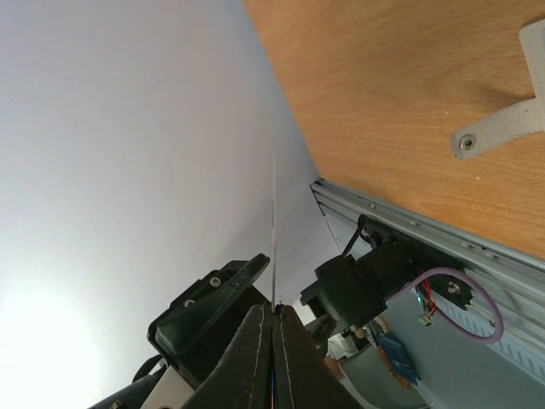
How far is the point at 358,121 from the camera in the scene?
0.410 m

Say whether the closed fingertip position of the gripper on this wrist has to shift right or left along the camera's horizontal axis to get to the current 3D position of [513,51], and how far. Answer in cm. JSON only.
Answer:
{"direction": "right", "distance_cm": 14.4}

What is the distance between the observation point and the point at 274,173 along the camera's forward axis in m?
0.709

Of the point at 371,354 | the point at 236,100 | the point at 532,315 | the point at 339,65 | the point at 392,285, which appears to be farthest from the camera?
the point at 371,354

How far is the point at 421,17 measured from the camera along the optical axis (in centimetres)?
24.2

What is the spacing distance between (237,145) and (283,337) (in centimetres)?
62.4

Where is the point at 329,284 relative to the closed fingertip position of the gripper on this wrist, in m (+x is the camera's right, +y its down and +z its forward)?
(0.073, 0.068, 0.320)

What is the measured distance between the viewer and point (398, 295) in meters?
0.451

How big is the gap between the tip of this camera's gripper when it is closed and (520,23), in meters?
0.213

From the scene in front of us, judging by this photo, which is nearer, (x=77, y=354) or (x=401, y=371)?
(x=77, y=354)

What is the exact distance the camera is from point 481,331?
0.386 m

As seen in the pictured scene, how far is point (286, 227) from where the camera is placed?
2.458 feet

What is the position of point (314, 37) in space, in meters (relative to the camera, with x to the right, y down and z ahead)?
(0.053, -0.196, 0.395)

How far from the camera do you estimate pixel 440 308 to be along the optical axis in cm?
45.3

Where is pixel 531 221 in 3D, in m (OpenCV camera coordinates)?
(0.196, 0.014, 0.248)

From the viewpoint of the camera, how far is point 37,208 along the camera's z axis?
0.596m

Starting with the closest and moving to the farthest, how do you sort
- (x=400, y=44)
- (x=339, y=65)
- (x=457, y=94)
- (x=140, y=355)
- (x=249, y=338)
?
1. (x=249, y=338)
2. (x=457, y=94)
3. (x=400, y=44)
4. (x=339, y=65)
5. (x=140, y=355)

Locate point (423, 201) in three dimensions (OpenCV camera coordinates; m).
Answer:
(0.170, -0.001, 0.370)

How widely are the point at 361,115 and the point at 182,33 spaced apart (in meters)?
0.392

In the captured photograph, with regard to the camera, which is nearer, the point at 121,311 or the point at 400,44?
the point at 400,44

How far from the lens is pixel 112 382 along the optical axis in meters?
0.717

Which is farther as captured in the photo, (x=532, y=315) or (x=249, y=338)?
(x=532, y=315)

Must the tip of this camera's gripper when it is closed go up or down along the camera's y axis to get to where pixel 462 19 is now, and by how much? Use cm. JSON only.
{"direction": "up", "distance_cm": 15.2}

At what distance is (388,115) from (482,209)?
0.127 meters

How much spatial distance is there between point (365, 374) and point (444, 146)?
0.930 meters

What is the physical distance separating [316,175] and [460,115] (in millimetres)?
484

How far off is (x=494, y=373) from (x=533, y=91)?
1.243 feet
